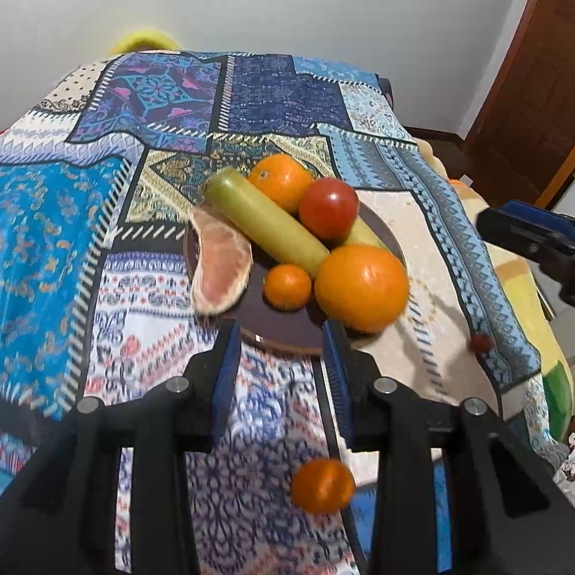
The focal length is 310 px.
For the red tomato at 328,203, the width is 0.044 m.
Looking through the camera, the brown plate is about 0.203 m away.
